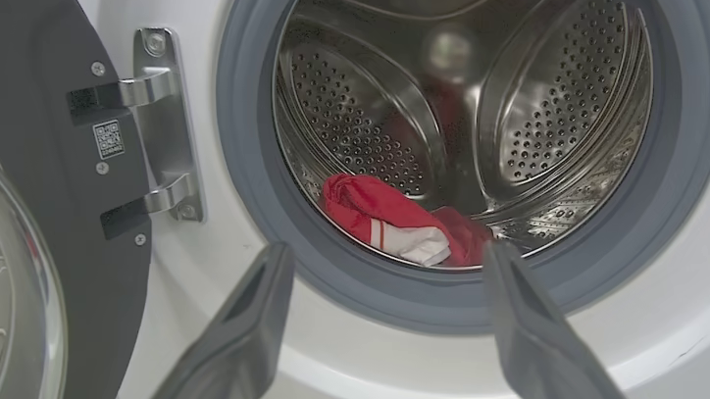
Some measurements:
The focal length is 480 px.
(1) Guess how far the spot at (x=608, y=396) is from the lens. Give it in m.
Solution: 0.062 metres
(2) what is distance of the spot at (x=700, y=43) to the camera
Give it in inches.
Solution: 11.0 inches
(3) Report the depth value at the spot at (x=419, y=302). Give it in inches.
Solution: 16.0 inches
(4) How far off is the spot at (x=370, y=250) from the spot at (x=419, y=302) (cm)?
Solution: 9.8 centimetres
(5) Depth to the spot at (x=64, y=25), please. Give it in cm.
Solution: 27.3 centimetres
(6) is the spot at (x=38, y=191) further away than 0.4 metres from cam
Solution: No
